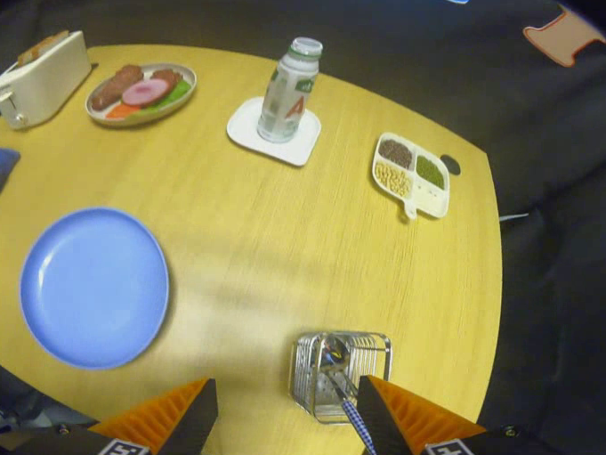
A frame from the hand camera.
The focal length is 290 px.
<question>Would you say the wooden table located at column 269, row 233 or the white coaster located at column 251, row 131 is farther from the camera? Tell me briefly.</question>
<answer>The white coaster, I'd say.</answer>
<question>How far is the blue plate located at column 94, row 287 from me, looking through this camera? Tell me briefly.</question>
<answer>I'd say 27.6 centimetres.</answer>
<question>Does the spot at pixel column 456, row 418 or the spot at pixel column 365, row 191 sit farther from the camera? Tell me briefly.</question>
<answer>the spot at pixel column 365, row 191</answer>
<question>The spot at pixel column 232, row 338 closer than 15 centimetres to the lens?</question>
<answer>No.</answer>
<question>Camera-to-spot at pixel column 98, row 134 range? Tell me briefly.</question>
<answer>Around 37.3 centimetres.</answer>
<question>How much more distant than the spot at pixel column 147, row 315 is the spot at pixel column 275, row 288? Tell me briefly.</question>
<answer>It's 6.8 centimetres deeper.</answer>
